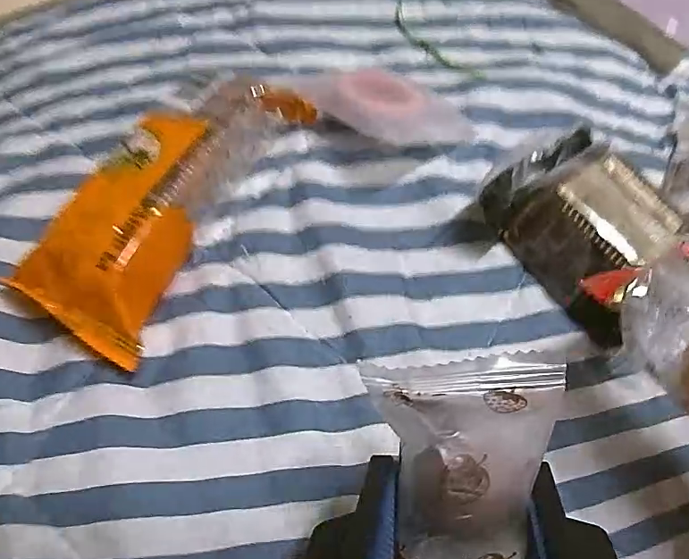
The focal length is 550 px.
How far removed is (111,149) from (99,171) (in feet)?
0.134

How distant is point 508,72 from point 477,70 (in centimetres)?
1.7

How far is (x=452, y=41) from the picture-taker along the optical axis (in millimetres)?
292

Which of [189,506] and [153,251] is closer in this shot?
[189,506]

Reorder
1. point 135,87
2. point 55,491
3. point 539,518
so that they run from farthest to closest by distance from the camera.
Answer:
point 135,87, point 55,491, point 539,518

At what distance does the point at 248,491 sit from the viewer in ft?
0.543

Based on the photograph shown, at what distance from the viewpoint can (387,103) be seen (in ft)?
0.835

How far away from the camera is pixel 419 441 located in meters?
0.115

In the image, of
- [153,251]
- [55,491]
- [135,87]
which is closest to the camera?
[55,491]

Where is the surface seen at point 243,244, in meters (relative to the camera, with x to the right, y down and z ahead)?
(-0.037, -0.013, 0.213)

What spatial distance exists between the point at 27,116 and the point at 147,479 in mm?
190

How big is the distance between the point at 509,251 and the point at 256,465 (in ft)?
0.416

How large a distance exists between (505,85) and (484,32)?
0.151ft

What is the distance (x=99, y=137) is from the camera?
240mm

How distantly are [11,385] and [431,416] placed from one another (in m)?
0.149

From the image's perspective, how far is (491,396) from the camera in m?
0.110

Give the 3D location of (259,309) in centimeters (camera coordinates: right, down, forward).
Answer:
(-2.9, 1.0, 19.9)

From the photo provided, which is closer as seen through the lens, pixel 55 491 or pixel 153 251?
pixel 55 491

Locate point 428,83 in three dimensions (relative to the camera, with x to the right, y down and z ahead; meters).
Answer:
(0.038, -0.096, 0.271)

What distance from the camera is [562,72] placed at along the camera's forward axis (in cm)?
28.8

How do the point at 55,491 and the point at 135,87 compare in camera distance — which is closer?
the point at 55,491

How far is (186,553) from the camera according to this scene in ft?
0.504

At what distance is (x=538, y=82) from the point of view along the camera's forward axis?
0.924 ft
